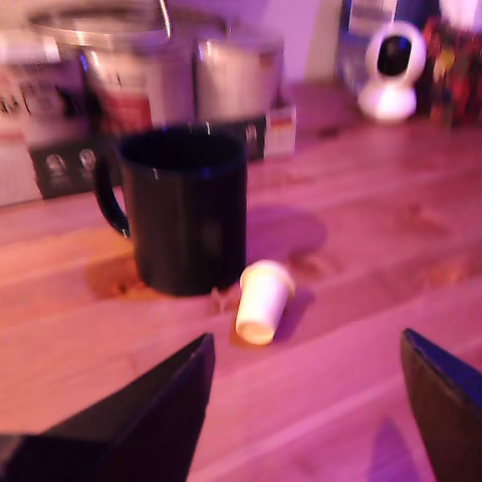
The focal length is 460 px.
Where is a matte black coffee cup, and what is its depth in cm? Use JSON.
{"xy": [174, 245], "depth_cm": 28.9}
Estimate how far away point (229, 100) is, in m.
0.45
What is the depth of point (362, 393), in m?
0.26
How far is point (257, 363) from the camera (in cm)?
27.2
